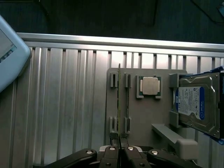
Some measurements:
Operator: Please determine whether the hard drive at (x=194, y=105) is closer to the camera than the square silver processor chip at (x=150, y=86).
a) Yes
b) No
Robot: a) Yes
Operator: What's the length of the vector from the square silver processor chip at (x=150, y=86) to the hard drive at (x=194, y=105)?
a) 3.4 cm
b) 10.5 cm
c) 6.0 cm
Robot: b) 10.5 cm
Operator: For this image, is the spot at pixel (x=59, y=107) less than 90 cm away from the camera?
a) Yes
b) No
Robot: a) Yes
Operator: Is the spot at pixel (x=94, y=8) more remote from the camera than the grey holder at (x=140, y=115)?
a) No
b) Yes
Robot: b) Yes
